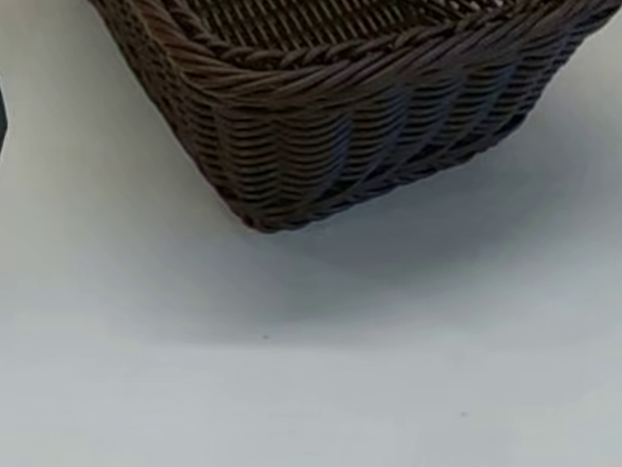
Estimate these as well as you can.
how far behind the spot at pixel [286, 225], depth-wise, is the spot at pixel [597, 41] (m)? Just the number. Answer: 0.113
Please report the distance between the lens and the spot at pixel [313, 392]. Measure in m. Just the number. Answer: 0.352
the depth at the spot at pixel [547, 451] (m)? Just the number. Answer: 0.343
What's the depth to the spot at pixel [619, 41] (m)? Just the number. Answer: 0.511
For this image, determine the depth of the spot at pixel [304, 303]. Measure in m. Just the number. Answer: 0.380
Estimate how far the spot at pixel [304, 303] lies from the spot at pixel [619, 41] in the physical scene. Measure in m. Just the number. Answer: 0.243
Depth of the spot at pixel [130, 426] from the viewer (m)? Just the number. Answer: 0.335
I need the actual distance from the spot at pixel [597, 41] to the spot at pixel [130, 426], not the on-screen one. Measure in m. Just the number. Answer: 0.318
